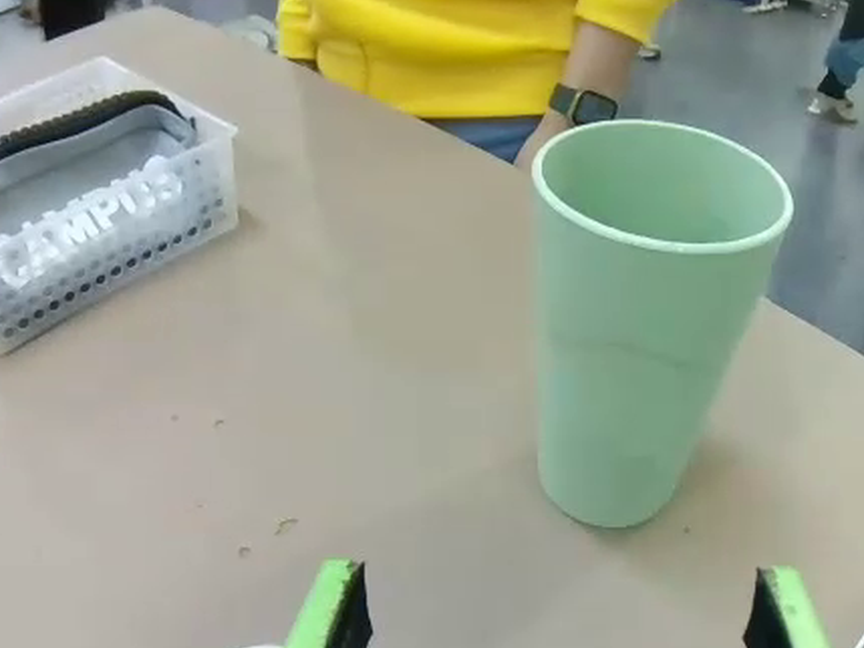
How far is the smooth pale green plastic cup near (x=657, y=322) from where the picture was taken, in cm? It's roughly 23.0 cm from the lens.
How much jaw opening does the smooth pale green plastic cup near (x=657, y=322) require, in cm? Something like 7.6 cm.
